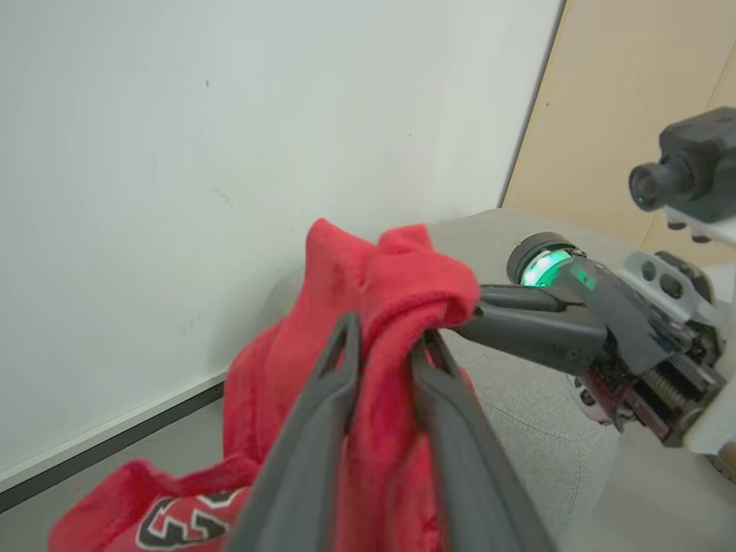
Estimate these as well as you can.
### If I'm looking through this camera, how far away is the surface at (10, 415), in millimeters?
The depth is 477 millimetres.

### If I'm looking through this camera, how far away is the surface at (266, 32), in millimeters?
The depth is 590 millimetres.

### If I'm looking through this camera, how far away is the surface at (27, 435), in millimeters?
The depth is 500 millimetres.

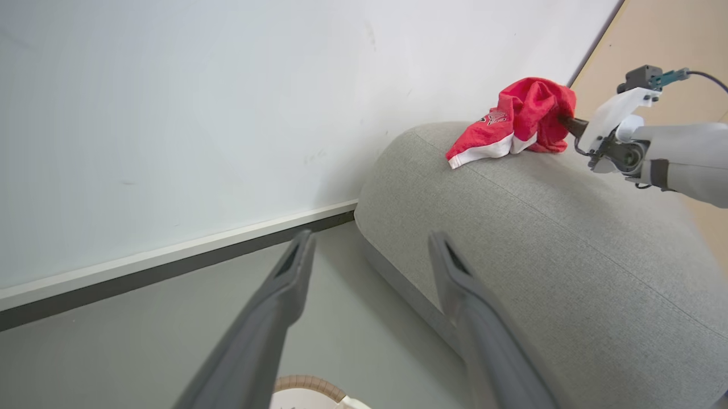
### If I'm looking through this camera, how far away is the surface at (261, 171), in millimeters?
The depth is 475 millimetres.

### If I'm looking through this camera, how far away is the surface at (501, 122), in millimeters?
The depth is 397 millimetres.

### If I'm looking through this camera, how far away is the surface at (640, 167), in millimeters?
The depth is 337 millimetres.

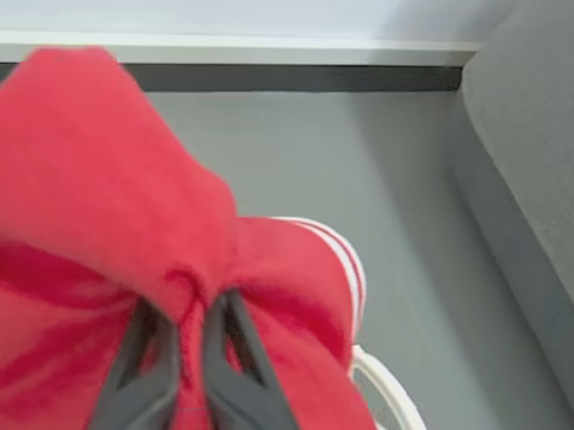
### If I'm looking through this camera, how far away is the surface at (294, 13), in millimeters?
The depth is 597 millimetres.

### If I'm looking through this camera, how far away is the surface at (144, 54), in millimeters?
The depth is 554 millimetres.

### If I'm looking through this camera, how far away is the surface at (458, 42), in millimeters?
The depth is 726 millimetres.

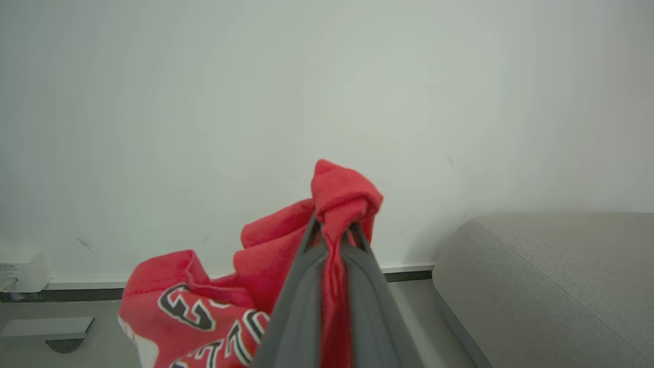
### If I'm looking through this camera, how far away is the surface at (307, 99), in millimeters?
The depth is 530 millimetres.

### If I'm looking through this camera, how far away is the surface at (80, 257), in millimeters?
The depth is 565 millimetres.

### If I'm looking through this camera, how far away is the surface at (79, 104), in millimeters?
The depth is 441 millimetres.

